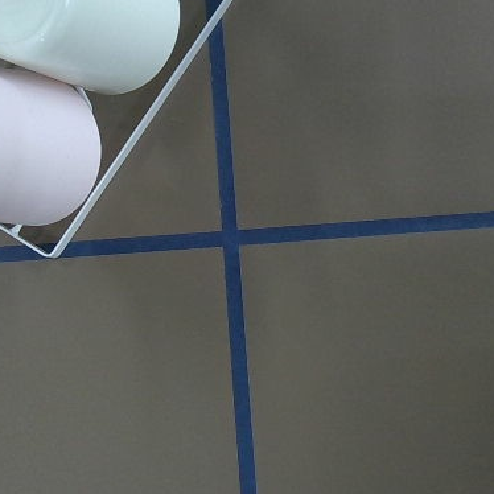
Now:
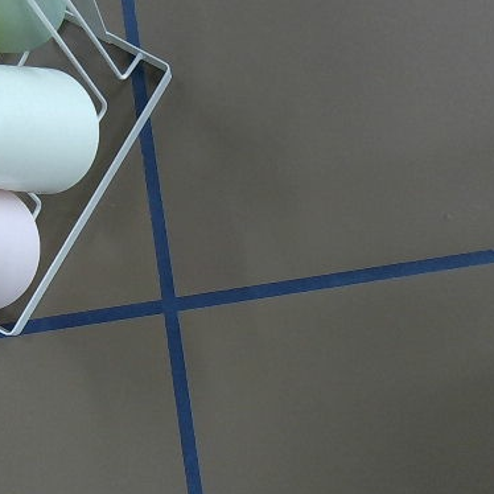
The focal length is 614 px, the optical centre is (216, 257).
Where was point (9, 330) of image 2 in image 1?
[48, 252]
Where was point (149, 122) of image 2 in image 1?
[221, 24]
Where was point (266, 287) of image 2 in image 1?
[340, 226]
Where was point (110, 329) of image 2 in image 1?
[161, 259]
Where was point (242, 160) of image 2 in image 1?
[325, 78]
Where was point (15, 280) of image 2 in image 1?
[71, 193]
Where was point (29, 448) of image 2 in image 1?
[63, 383]
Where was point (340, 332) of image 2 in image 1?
[420, 283]
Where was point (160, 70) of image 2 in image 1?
out of view
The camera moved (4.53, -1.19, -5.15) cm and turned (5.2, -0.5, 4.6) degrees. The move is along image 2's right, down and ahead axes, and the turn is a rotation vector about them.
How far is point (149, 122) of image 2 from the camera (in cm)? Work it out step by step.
Match in image 1: (221, 24)
Lens distortion: small
Corrected for the turn = (221, 24) rotated by (-5.2, 0.5, -4.6) degrees = (210, 86)
Parallax in x = 210 − 149 = 61 px
Pixels from centre = 210 − 216 = -6 px
Depth = (focal length × move right − pixels from centre × move ahead) / parallax = (614 × 4.53 − (-6) × (-5.15)) / 61 = (2781.42 − 30.9) / 61 = 2750.52 / 61 = 45.1 cm
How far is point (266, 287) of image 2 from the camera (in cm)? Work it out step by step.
Match in image 1: (340, 226)
Lens distortion: small
Corrected for the turn = (340, 226) rotated by (-5.2, 0.5, -4.6) degrees = (345, 272)
Parallax in x = 345 − 266 = 79 px
Pixels from centre = 345 − 216 = 129 px
Depth = (focal length × move right − pixels from centre × move ahead) / parallax = (614 × 4.53 − 129 × (-5.15)) / 79 = (2781.42 − (-664.35)) / 79 = 3445.77 / 79 = 43.6 cm
